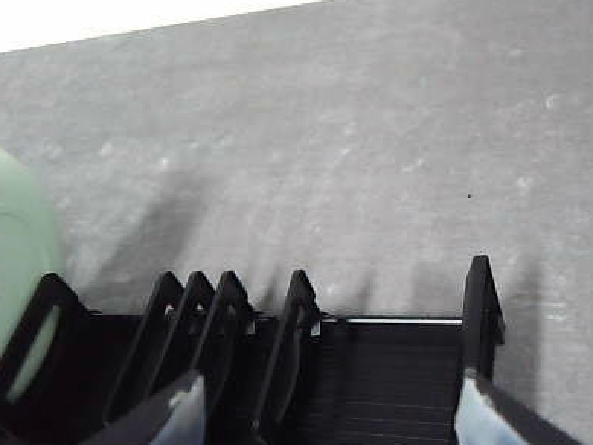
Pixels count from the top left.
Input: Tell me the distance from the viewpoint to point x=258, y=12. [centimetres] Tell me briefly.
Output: The depth is 75.8 centimeters.
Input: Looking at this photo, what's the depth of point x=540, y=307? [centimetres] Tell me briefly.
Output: 42.1 centimeters, roughly.
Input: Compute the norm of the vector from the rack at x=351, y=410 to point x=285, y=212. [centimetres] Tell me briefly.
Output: My estimate is 18.9 centimeters.
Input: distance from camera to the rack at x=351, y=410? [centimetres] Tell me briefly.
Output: About 41.5 centimeters.
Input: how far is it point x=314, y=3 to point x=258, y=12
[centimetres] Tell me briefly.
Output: Looks like 6.6 centimeters.
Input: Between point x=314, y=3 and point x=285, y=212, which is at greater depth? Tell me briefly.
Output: Point x=314, y=3 is the farther one.
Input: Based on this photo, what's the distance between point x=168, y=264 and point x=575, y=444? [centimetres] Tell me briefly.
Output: About 48.2 centimeters apart.
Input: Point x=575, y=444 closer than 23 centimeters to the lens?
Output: yes
